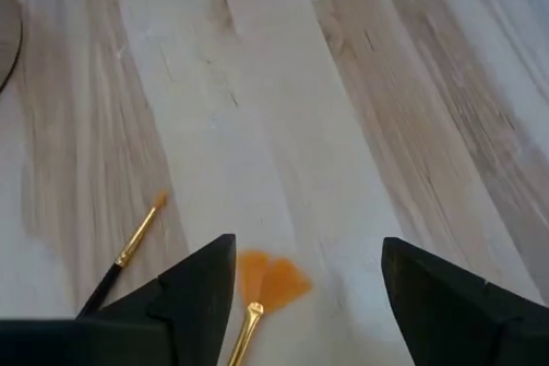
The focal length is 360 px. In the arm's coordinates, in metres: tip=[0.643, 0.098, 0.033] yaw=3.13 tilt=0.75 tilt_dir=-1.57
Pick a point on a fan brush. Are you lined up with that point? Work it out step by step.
Fan brush: at (269, 285)
Spot straight below the gripper: (305, 270)
Error right in the picture: about -0.015 m
Error up in the picture: about -0.006 m
Picture right, in the arm's axes = (cos(yaw), sin(yaw)) = (cos(3.13), sin(3.13)) = (-1.000, 0.012)
Picture up, in the arm's axes = (-sin(yaw), cos(yaw)) = (-0.012, -1.000)
Move = error right * picture right + error up * picture up = -0.015 * (-1.000, 0.012) + (-0.006) * (-0.012, -1.000) = (0.015, 0.006) m
New position = tip + move = (0.643, 0.098) + (0.015, 0.006) = (0.658, 0.104) m
Length of the move = sqrt(0.015^2 + 0.006^2) = 0.016 m
Lined up (within 0.02 m)? 0.016 < 0.02, so yes
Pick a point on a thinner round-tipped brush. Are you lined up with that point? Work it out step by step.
Thinner round-tipped brush: at (130, 254)
Spot straight below the gripper: (305, 270)
Error right in the picture: about -0.071 m
Error up in the picture: about 0.005 m
Picture right, in the arm's axes = (cos(yaw), sin(yaw)) = (cos(3.13), sin(3.13)) = (-1.000, 0.012)
Picture up, in the arm's axes = (-sin(yaw), cos(yaw)) = (-0.012, -1.000)
Move = error right * picture right + error up * picture up = -0.071 * (-1.000, 0.012) + 0.005 * (-0.012, -1.000) = (0.071, -0.006) m
New position = tip + move = (0.643, 0.098) + (0.071, -0.006) = (0.714, 0.092) m
Length of the move = sqrt(0.071^2 + (-0.006)^2) = 0.071 m
Lined up (within 0.02 m)? 0.071 >= 0.02, so no
